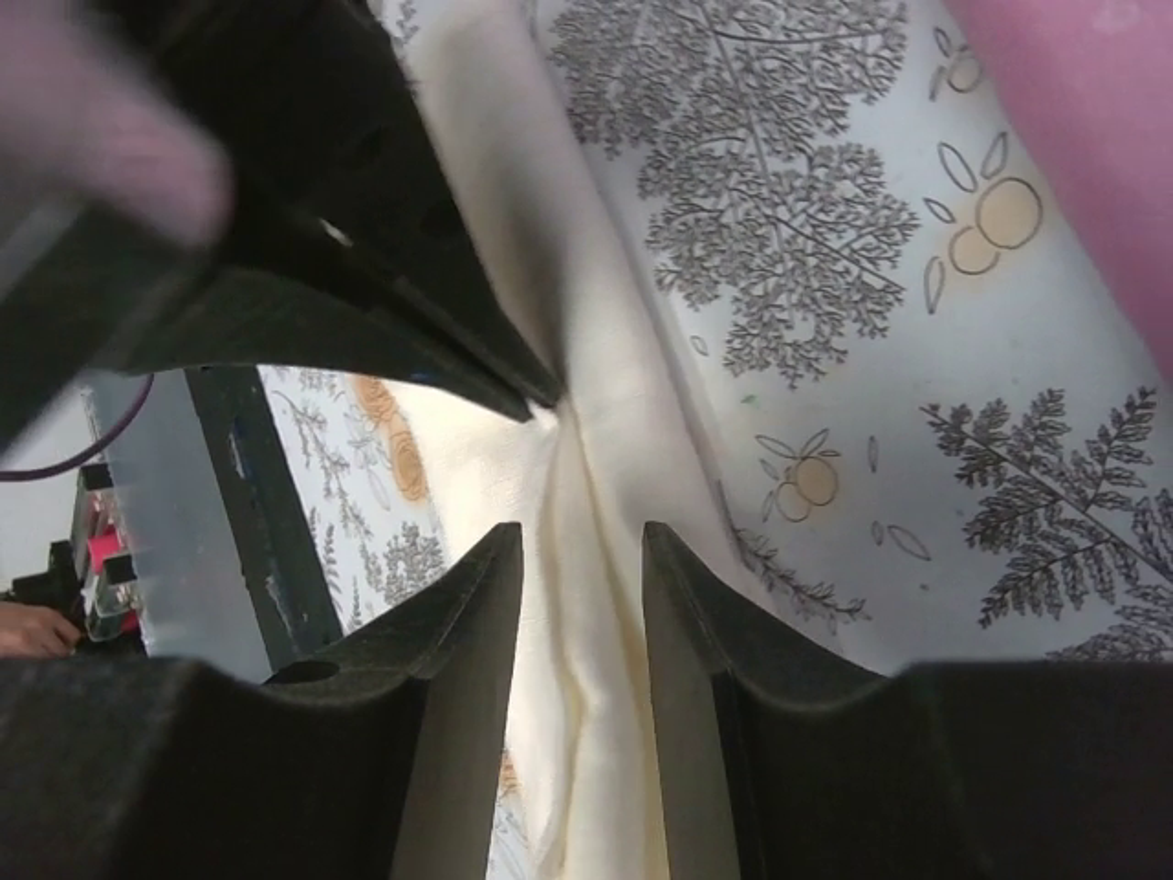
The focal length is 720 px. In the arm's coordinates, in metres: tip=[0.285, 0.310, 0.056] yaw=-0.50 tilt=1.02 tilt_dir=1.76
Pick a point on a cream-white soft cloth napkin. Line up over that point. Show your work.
Cream-white soft cloth napkin: at (600, 466)
Where the gripper would land: (616, 531)
Error right in the picture ≈ -0.005 m
Error up in the picture ≈ 0.014 m
Picture right, in the arm's axes = (cos(yaw), sin(yaw)) = (cos(-0.50), sin(-0.50)) = (0.878, -0.479)
Picture up, in the arm's axes = (-sin(yaw), cos(yaw)) = (0.479, 0.878)
Move = error right × picture right + error up × picture up = -0.005 × (0.878, -0.479) + 0.014 × (0.479, 0.878) = (0.002, 0.015) m
Goal = tip + move = (0.285, 0.310) + (0.002, 0.015) = (0.287, 0.325) m
Distance to move = √(0.002² + 0.015²) = 0.015 m
Lined up before moving (within 0.02 m)? 0.015 < 0.02, so yes
